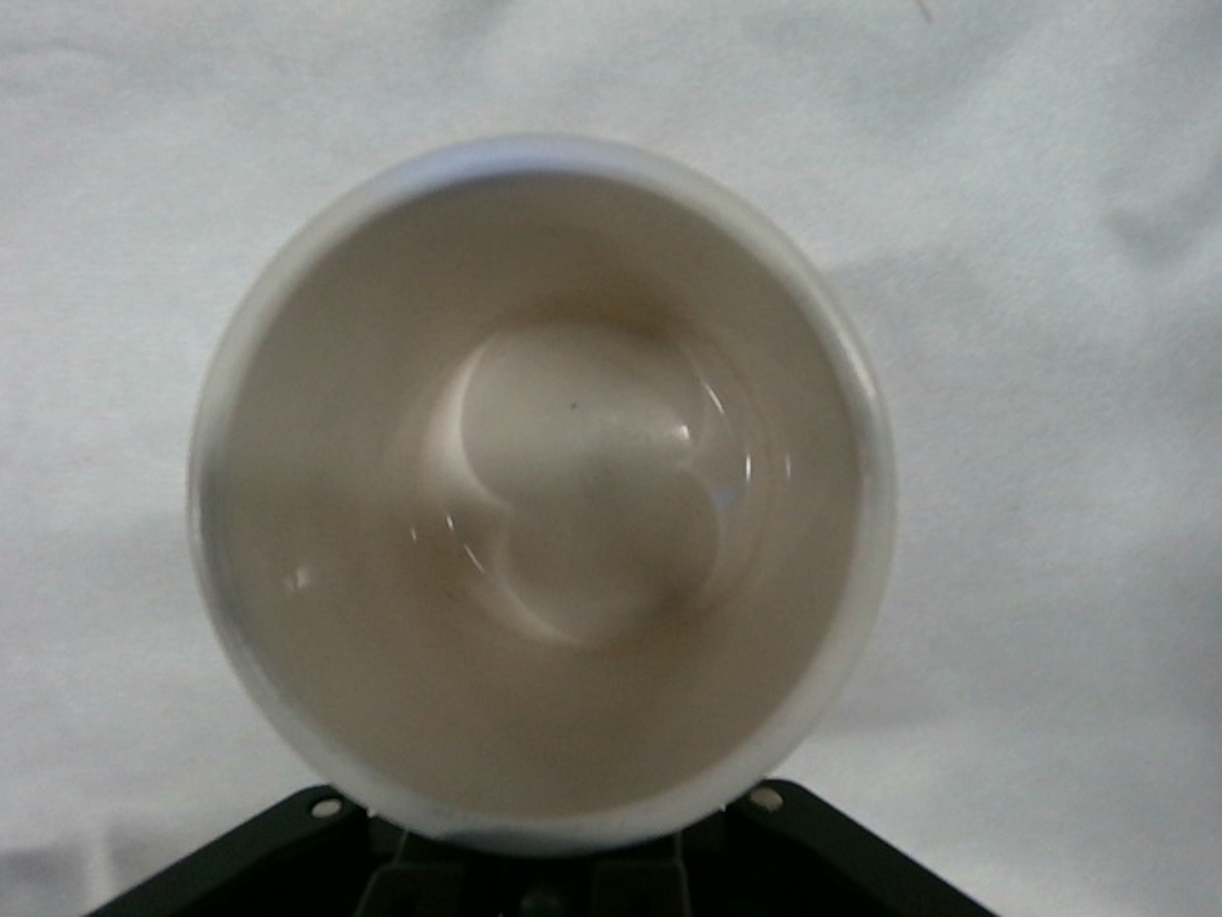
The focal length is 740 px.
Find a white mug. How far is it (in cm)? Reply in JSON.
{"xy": [545, 478], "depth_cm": 18.2}
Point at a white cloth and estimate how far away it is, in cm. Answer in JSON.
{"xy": [995, 170], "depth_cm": 18.8}
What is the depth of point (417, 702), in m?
0.130
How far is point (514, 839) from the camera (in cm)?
10.1
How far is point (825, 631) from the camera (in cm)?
18.1
